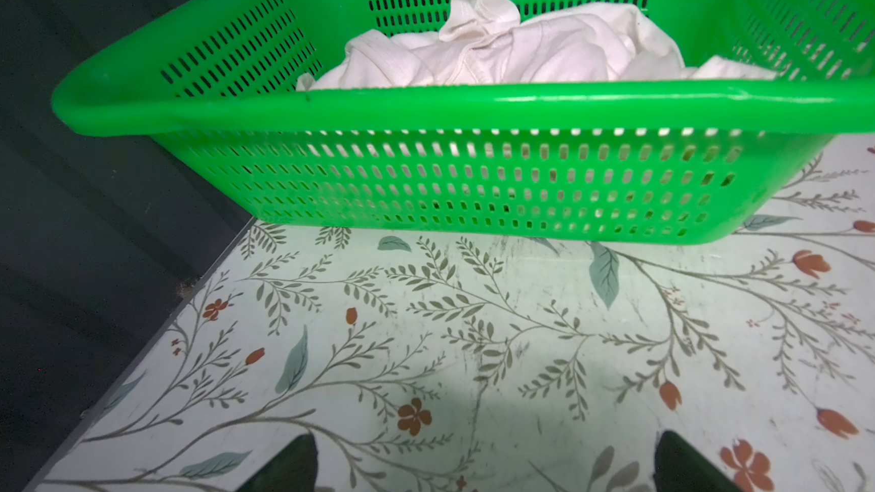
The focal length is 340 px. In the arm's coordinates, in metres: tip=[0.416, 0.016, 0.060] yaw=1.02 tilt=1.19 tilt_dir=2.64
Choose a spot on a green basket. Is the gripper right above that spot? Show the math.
Green basket: at (617, 162)
Spot straight below the gripper: (496, 489)
Gap right in the image ~ 0.056 m
Gap up in the image ~ 0.087 m
Image right, in the arm's axes = (cos(yaw), sin(yaw)) = (cos(1.02), sin(1.02)) = (0.523, 0.852)
Image up, in the arm's axes = (-sin(yaw), cos(yaw)) = (-0.852, 0.523)
Move = gap right * image right + gap up * image up = 0.056 * (0.523, 0.852) + 0.087 * (-0.852, 0.523) = (-0.045, 0.093) m
Target = tip + move = (0.416, 0.016) + (-0.045, 0.093) = (0.371, 0.109) m
Length of the move = sqrt((-0.045)**2 + 0.093**2) = 0.103 m
Lined up (within 0.02 m)? 0.103 >= 0.02, so no
